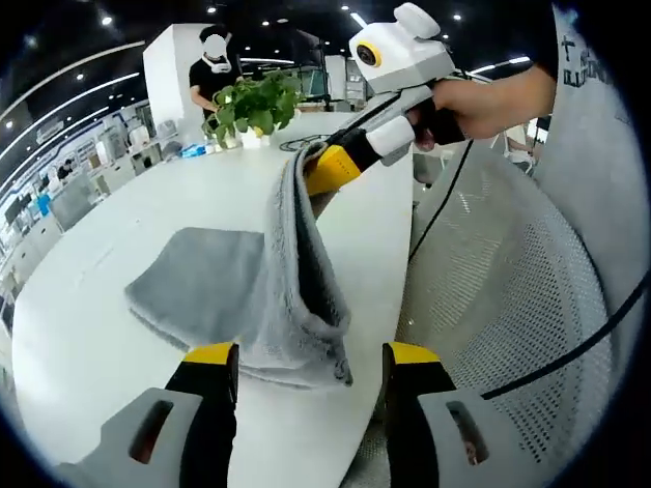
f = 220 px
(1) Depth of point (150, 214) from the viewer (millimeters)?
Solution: 424mm
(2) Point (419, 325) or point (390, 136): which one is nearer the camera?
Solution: point (390, 136)
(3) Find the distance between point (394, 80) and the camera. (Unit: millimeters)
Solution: 138mm
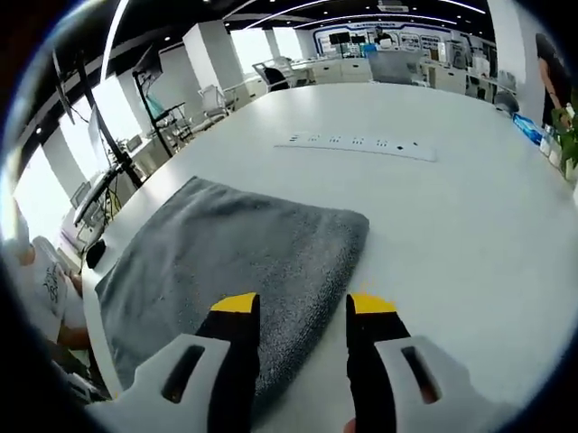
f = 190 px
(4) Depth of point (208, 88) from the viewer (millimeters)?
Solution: 2472mm
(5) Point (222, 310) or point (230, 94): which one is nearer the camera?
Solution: point (222, 310)
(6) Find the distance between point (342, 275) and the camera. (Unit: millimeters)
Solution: 152mm
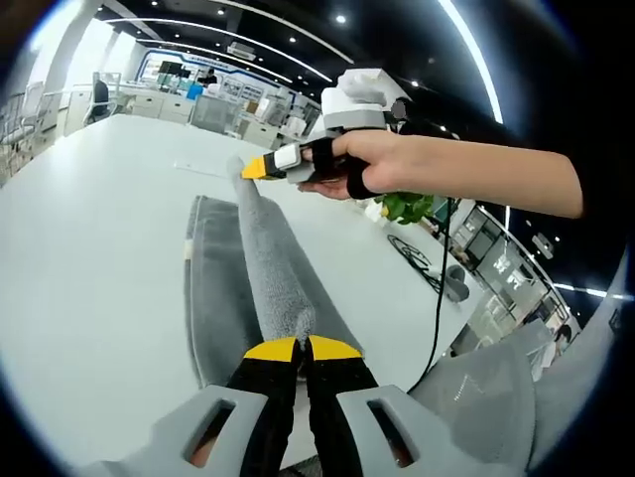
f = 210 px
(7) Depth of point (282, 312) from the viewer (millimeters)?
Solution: 127mm
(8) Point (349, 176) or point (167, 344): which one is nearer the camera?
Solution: point (167, 344)
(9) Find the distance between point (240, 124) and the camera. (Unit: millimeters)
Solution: 2403mm
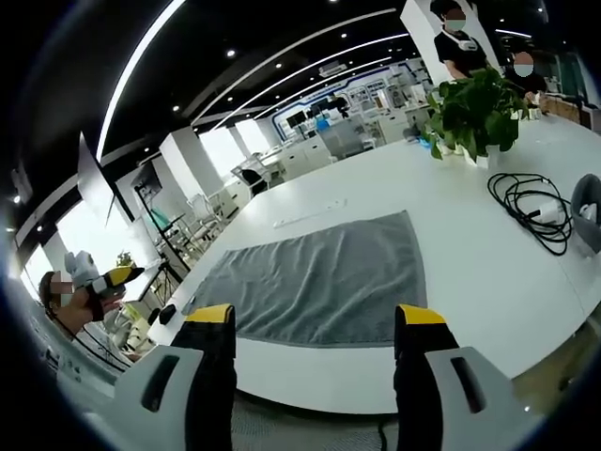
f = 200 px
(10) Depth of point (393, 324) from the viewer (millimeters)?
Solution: 253mm
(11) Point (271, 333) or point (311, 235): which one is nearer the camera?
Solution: point (271, 333)
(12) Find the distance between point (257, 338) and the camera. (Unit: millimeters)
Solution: 339mm
